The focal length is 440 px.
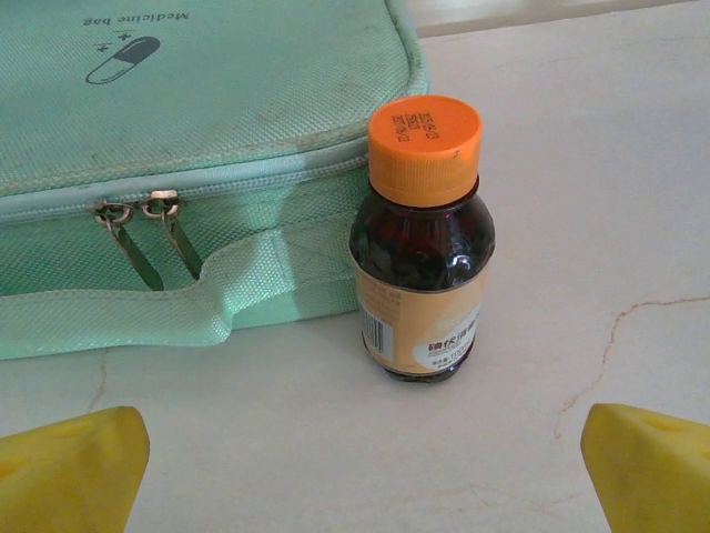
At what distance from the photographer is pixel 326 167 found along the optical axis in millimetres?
128

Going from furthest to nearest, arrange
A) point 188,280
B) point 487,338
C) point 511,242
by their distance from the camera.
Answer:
point 511,242, point 487,338, point 188,280

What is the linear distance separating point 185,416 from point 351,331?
0.241 ft

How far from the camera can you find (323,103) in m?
0.136

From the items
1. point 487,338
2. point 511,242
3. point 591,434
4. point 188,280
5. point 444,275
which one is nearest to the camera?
point 591,434

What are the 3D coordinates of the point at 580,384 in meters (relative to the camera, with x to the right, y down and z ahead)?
(0.084, 0.044, 0.162)

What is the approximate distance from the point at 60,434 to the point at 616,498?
0.104m

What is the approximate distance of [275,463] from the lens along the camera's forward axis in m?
0.155

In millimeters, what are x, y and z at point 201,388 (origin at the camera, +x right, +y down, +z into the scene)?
(-63, 50, 176)

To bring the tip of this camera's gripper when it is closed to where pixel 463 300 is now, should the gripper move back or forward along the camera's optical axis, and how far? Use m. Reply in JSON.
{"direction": "forward", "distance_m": 0.036}

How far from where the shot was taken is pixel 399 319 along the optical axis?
0.136 m

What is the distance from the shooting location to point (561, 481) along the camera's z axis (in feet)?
0.465

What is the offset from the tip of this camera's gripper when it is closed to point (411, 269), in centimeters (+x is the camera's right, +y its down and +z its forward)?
(1.4, -3.4, 2.7)

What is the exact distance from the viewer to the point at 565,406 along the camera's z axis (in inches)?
6.19

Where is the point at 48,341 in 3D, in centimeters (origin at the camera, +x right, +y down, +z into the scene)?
(-11.0, 2.7, 15.5)

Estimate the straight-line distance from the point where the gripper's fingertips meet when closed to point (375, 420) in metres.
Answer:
0.071

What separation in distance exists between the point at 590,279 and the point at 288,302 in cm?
13.2

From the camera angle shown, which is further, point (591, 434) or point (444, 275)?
point (444, 275)

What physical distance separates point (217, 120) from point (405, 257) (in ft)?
0.247

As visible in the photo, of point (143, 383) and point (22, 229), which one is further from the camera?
point (143, 383)

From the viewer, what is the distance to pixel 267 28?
18.8cm

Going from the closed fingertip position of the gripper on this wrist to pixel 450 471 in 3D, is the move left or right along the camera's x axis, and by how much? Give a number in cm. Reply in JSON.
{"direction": "right", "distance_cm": 3.1}

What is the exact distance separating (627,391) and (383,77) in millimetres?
142

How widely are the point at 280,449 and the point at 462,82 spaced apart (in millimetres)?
274

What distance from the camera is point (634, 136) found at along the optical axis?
0.838 ft

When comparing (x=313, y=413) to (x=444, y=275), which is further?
(x=313, y=413)

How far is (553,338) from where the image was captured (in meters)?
0.175
